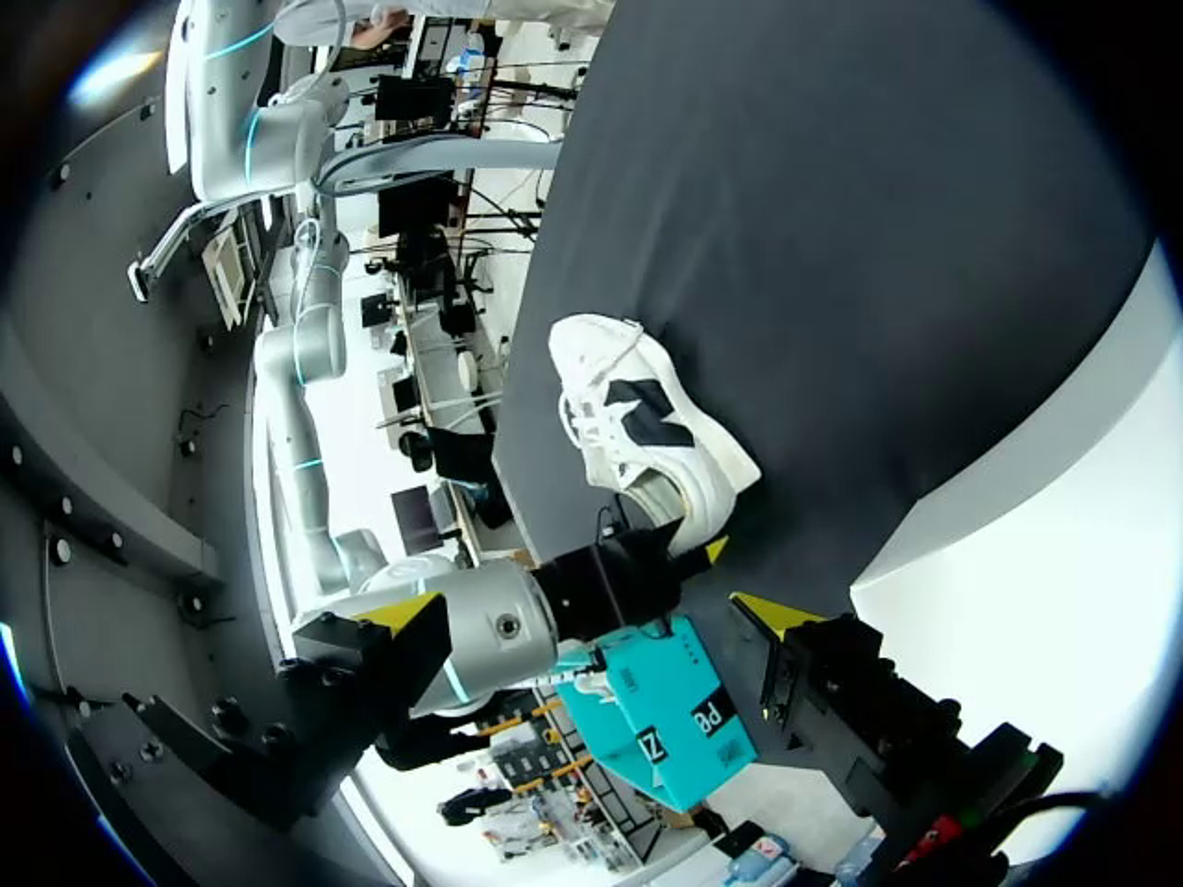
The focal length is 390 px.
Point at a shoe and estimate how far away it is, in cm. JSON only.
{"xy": [651, 448], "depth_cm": 35.1}
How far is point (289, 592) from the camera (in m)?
2.49
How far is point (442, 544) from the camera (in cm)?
319.7
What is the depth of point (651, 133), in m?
0.34
